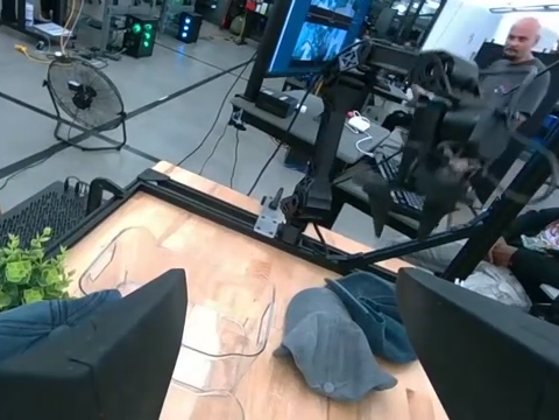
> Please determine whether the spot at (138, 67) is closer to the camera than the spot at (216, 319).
No.
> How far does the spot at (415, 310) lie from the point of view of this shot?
0.10 metres.
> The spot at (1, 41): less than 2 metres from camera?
No.
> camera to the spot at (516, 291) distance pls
1.56 metres.
